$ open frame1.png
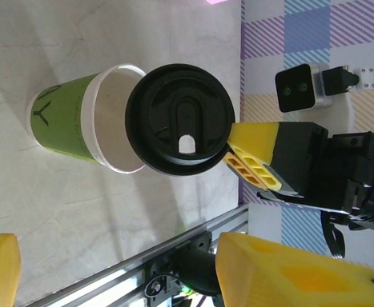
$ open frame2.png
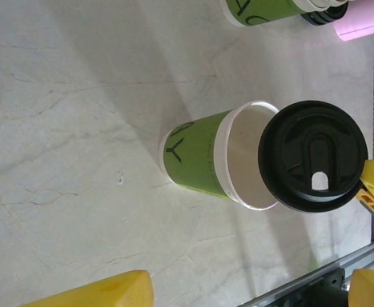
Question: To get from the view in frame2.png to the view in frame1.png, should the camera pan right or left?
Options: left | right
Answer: right

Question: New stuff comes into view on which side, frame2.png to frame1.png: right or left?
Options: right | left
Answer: right

